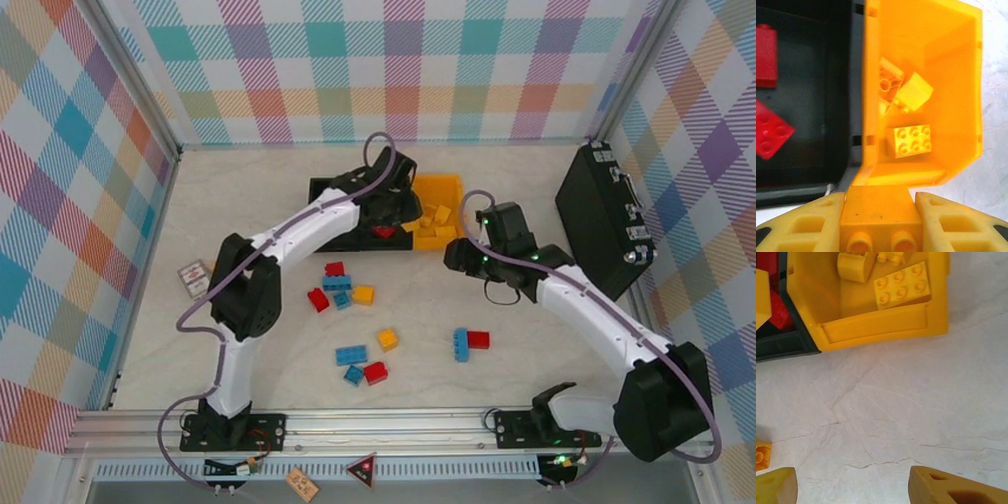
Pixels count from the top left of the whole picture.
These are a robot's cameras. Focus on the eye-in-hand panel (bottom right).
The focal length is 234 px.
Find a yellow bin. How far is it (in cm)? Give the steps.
Pixel: (881, 329)
Edges: (792, 299), (947, 299)
Size in pixels = 947 - 792 = 155 px
Physical size ~ 12.4 cm
Distance from the camera = focal length * physical size / size in pixels = 234 * 12.4 / 155 = 18.7 cm
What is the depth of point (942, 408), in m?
0.208
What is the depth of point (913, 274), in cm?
20.4
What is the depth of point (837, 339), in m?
0.220
